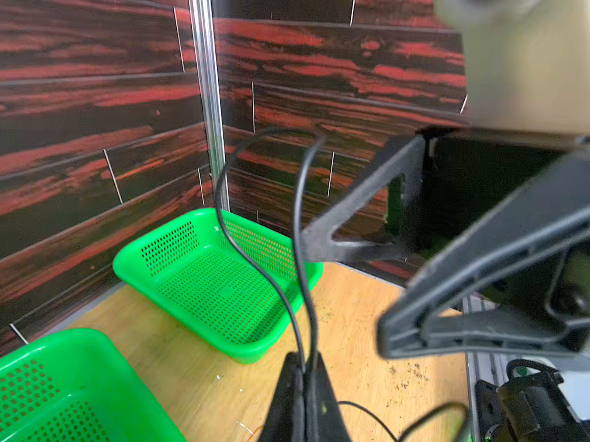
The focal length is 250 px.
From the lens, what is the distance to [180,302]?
20.27 inches

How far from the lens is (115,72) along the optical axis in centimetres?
45.0

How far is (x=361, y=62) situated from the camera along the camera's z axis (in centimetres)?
47.0

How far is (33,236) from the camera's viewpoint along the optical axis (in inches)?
16.16

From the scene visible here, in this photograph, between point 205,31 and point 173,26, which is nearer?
point 173,26

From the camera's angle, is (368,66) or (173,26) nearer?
(368,66)

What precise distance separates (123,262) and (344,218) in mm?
510

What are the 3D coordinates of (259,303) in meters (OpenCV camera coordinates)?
(-0.074, 0.166, 0.529)

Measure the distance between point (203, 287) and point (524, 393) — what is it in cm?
55.5

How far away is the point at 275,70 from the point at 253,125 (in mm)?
134

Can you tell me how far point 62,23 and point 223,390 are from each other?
574mm

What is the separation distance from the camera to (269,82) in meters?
0.567

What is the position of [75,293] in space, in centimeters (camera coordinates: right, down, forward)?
(-43.4, 13.4, 49.7)

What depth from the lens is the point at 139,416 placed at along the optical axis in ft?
0.959

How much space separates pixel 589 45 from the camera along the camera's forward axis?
0.079 m

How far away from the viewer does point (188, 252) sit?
62.0 cm

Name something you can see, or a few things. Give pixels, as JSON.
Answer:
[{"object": "thin black cable", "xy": [218, 195]}]

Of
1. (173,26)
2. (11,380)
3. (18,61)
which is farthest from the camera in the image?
(173,26)
